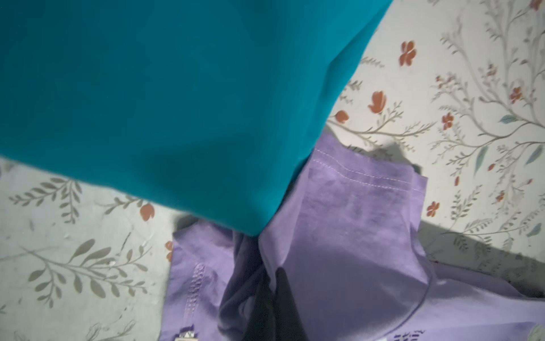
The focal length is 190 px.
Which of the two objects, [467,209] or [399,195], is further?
[467,209]

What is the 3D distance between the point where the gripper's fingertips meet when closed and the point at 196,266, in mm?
67

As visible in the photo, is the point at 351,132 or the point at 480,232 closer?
the point at 351,132

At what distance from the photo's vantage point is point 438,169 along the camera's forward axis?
0.597 ft

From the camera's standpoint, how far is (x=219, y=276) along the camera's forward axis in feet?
0.457

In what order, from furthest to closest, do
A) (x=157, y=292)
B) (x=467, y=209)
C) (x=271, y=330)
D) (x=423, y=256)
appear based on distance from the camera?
1. (x=467, y=209)
2. (x=423, y=256)
3. (x=157, y=292)
4. (x=271, y=330)

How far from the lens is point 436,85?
6.24 inches

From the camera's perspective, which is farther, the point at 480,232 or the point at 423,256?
the point at 480,232

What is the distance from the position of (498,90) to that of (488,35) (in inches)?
1.99

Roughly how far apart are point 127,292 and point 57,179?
0.077 meters

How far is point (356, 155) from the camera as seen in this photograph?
0.150 meters

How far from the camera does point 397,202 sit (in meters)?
0.165

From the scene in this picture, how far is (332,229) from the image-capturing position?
0.154 meters

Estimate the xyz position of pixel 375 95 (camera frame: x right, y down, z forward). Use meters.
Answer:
(0.078, -0.052, 0.144)

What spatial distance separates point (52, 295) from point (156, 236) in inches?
2.55

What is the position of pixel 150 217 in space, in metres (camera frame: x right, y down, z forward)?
(-0.076, 0.027, 0.119)

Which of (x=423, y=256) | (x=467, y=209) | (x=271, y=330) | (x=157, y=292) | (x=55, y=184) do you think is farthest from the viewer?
(x=467, y=209)

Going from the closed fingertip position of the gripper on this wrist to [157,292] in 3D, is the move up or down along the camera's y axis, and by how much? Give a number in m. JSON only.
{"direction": "down", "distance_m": 0.028}

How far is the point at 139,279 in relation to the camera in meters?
0.126

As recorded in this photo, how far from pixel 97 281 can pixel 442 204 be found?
0.296 m

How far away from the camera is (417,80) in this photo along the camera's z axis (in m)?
0.152

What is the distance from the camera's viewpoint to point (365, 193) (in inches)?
6.27

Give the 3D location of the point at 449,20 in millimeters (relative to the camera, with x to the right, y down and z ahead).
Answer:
(137, -108, 147)

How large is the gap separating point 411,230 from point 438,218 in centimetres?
4.7

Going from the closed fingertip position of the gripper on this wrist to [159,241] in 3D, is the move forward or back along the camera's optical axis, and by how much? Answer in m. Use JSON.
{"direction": "forward", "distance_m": 0.030}

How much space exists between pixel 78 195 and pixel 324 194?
15.6 centimetres

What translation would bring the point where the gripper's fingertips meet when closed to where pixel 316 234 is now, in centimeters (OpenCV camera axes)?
(3.5, -0.4, 5.7)
